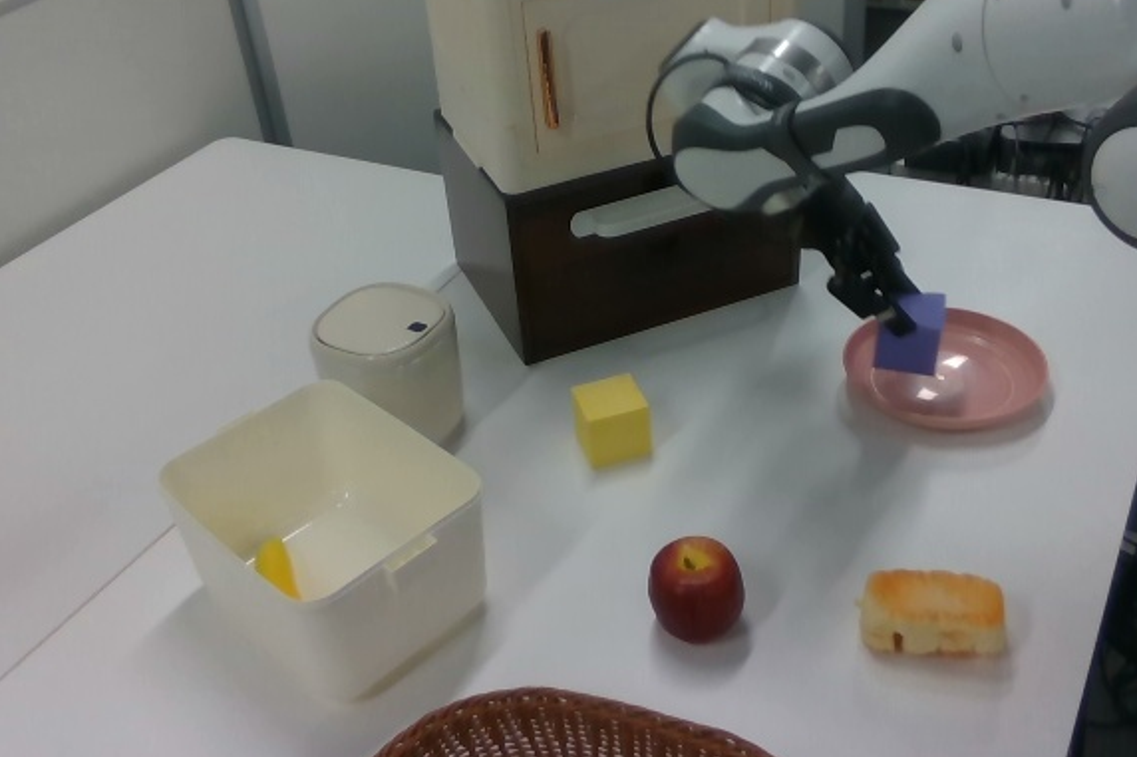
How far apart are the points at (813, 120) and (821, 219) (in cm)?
25.2
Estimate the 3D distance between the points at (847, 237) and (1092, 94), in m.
0.399
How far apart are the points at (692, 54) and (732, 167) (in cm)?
15.1
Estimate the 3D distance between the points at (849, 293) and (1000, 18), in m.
0.392
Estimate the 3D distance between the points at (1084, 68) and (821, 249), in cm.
41.4
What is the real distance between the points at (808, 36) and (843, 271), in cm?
23.5
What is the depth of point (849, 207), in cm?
112.5
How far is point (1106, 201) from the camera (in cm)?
69.1
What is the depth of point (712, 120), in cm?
97.3
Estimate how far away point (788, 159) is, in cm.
92.1
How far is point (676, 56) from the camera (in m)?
1.070
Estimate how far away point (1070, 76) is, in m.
0.752
